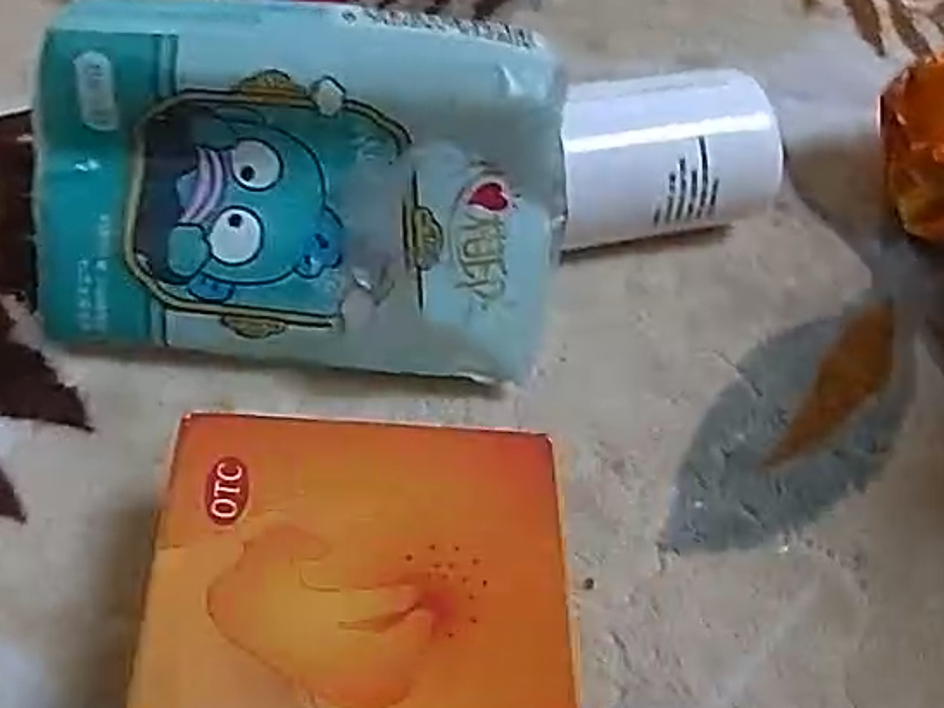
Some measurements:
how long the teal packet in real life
79 mm
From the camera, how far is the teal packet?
150 mm
